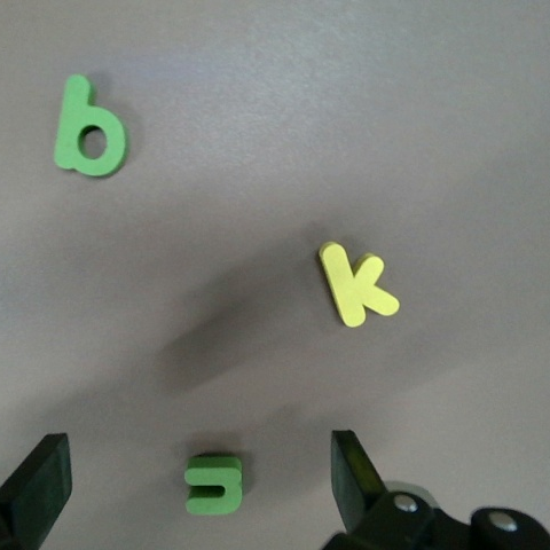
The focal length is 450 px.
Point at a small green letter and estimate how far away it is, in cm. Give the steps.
Position in the image: (214, 482)
Opposite edges: (213, 454), (213, 515)
Size in the image = 515 − 454 = 61 px
Real size ≈ 2.5 cm
Distance from the camera = focal length × real size / size in the image = 450 × 2.5 / 61 = 18.4 cm
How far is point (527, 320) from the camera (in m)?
0.176
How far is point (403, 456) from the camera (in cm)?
19.0
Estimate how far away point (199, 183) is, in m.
0.165
